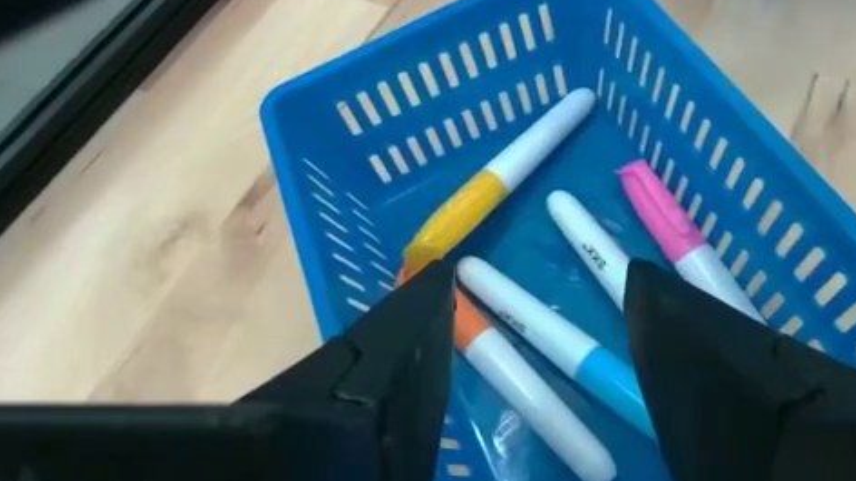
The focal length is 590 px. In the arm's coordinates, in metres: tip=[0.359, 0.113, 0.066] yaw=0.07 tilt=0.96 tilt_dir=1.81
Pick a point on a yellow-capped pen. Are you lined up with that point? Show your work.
Yellow-capped pen: at (490, 189)
Where the gripper would land if lowered vertically: (579, 376)
Error right in the image ~ -0.022 m
Error up in the image ~ 0.059 m
Image right, in the arm's axes = (cos(yaw), sin(yaw)) = (cos(0.07), sin(0.07)) = (0.998, 0.070)
Image up, in the arm's axes = (-sin(yaw), cos(yaw)) = (-0.070, 0.998)
Move = error right * image right + error up * image up = -0.022 * (0.998, 0.070) + 0.059 * (-0.070, 0.998) = (-0.026, 0.057) m
Target = tip + move = (0.359, 0.113) + (-0.026, 0.057) = (0.333, 0.170) m
Length of the move = sqrt((-0.026)**2 + 0.057**2) = 0.063 m
Lined up (within 0.02 m)? 0.063 >= 0.02, so no
